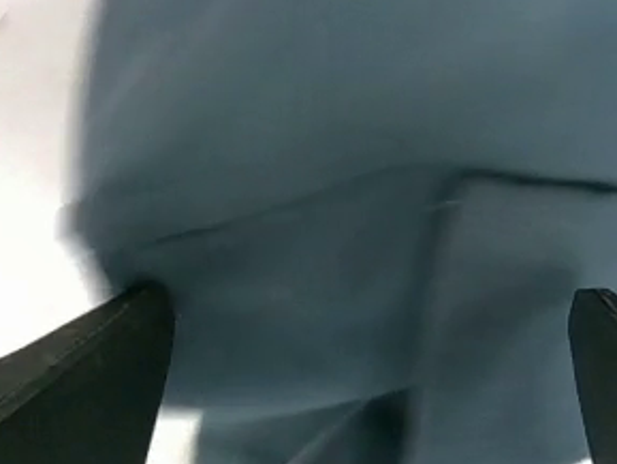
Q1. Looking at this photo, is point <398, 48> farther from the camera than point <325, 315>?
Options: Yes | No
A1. No

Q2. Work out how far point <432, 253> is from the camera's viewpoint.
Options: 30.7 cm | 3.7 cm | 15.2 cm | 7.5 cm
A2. 15.2 cm

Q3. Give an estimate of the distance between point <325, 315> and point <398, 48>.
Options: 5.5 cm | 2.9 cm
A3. 5.5 cm

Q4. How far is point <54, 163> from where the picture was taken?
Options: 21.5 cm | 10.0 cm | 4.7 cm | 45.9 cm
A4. 21.5 cm

